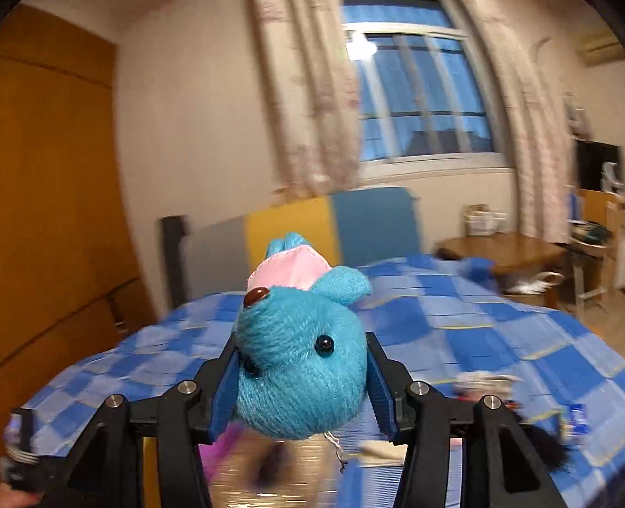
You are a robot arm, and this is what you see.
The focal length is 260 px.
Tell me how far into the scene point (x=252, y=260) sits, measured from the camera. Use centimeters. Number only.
110.5

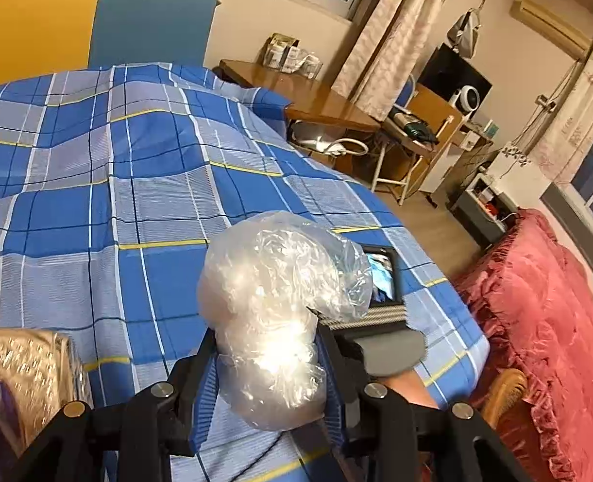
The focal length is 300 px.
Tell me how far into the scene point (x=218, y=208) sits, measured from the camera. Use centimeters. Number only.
46.1

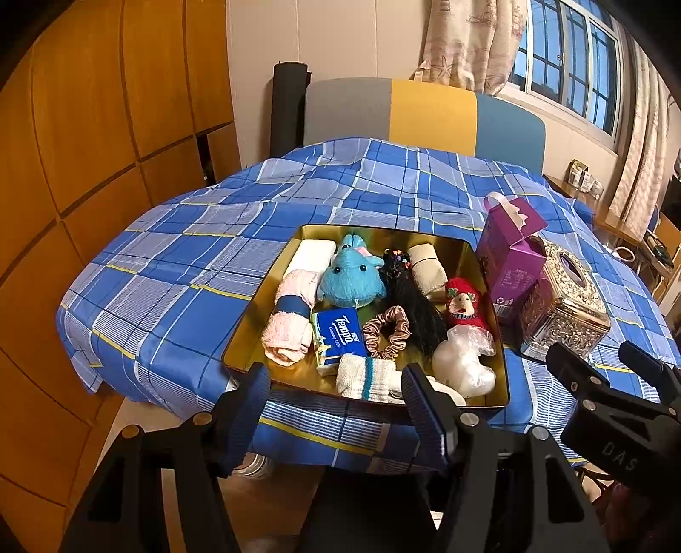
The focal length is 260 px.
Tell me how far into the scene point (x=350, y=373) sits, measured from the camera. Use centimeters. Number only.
22.7

